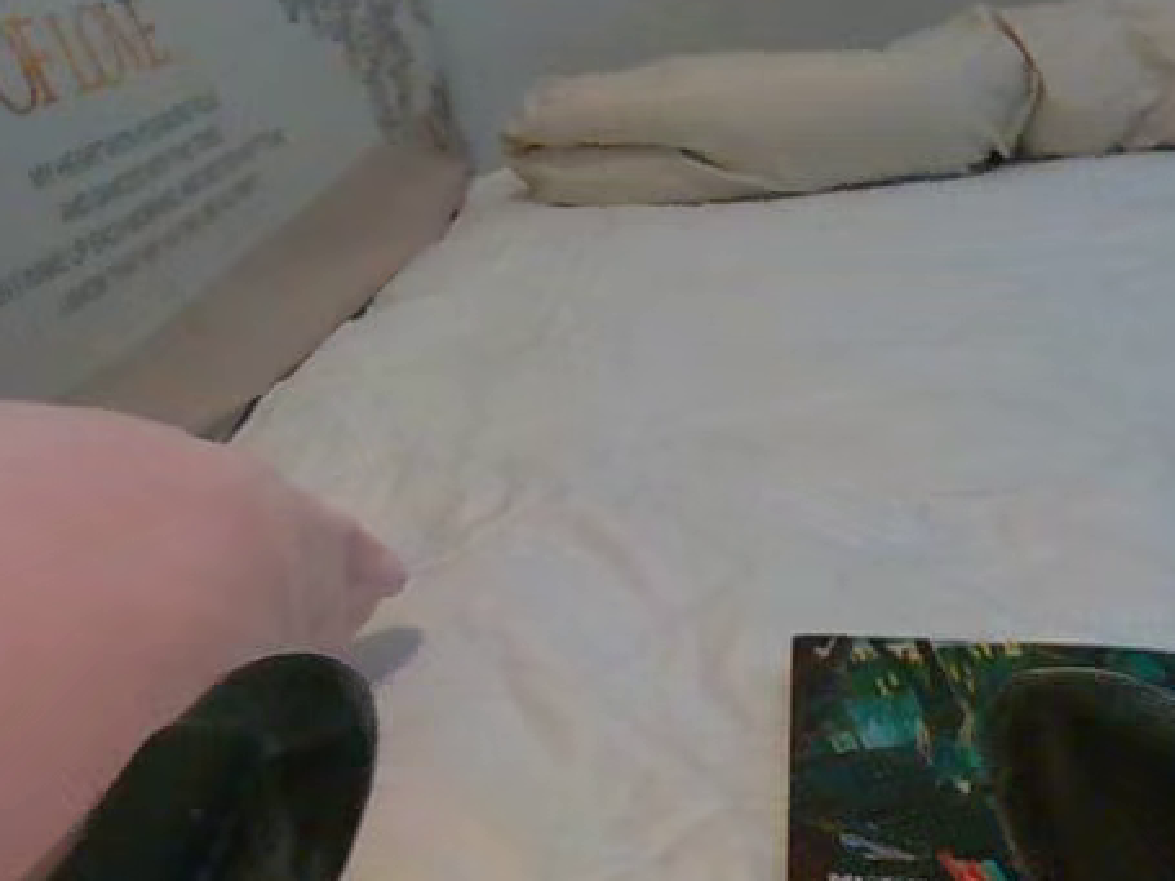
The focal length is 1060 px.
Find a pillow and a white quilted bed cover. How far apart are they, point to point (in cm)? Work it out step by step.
Pillow: at (757, 122), depth ≈ 99.7 cm
White quilted bed cover: at (1060, 401), depth ≈ 58.9 cm
Difference across the image ≈ 35.6 cm
Depth difference = 99.7 - 58.9 = 40.8 cm
Distance = sqrt(difference across the image^2 + depth difference^2) = sqrt(35.6^2 + 40.8^2) = 54.1 cm
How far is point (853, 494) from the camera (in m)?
0.526
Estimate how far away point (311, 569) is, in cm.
35.1
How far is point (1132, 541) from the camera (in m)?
0.466
